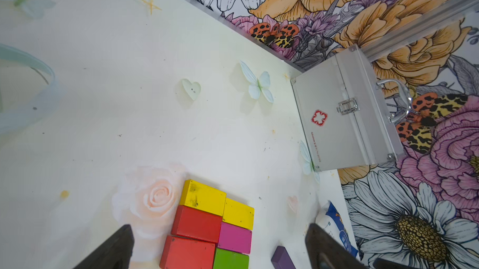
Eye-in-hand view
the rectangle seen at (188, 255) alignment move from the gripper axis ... Left 4 centimeters and down 11 centimeters.
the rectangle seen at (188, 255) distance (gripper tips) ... 13 centimeters.
